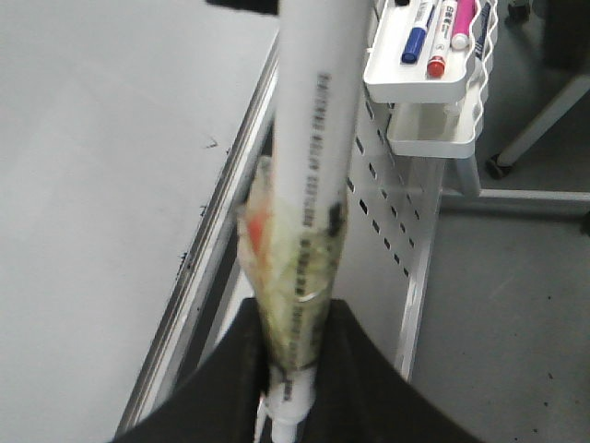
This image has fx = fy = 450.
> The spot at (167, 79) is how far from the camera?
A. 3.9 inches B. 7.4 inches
B
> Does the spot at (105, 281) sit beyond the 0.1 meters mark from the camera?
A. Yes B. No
A
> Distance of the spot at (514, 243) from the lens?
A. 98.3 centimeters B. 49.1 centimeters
A
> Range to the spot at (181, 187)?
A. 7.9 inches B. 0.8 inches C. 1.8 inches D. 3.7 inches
A
